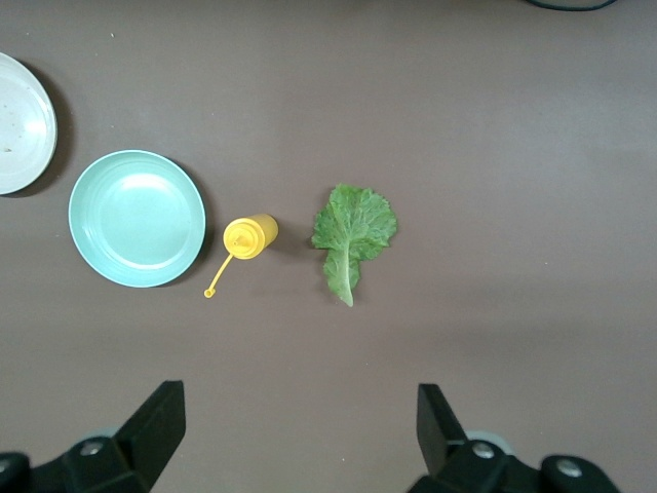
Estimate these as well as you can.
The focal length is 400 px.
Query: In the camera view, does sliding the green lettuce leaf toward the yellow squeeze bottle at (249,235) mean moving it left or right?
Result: left
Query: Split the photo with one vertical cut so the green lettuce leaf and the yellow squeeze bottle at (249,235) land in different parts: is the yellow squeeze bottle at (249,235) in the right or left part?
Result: left
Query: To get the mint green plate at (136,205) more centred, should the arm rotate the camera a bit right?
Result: no
